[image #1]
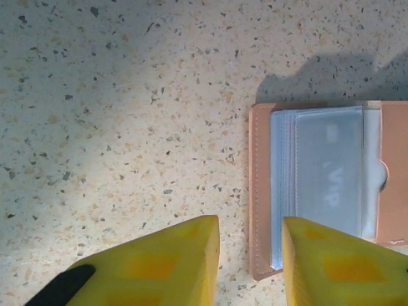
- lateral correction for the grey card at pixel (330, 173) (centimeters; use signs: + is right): 4.9
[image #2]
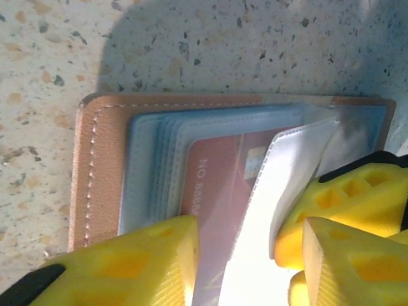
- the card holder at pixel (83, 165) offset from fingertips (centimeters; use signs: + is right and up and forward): (-4.3, 2.3, 0.0)
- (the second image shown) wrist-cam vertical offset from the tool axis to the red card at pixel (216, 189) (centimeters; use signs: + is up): 0.5
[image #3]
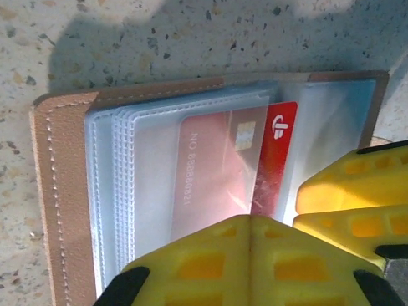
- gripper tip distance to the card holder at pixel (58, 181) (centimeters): 5.5
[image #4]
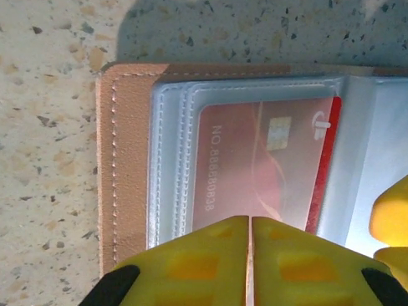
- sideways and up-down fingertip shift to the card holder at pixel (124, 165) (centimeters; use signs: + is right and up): (-3.3, 2.1)
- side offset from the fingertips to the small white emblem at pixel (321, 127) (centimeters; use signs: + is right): 2.5
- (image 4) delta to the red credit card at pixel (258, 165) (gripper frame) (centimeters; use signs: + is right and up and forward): (0.3, 1.0, 1.9)
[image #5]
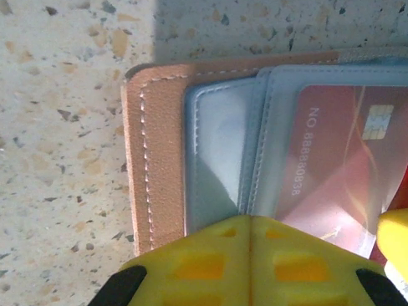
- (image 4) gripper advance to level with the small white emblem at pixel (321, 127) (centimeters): 3.5
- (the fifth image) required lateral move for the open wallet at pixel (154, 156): left
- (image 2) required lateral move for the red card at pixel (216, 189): left
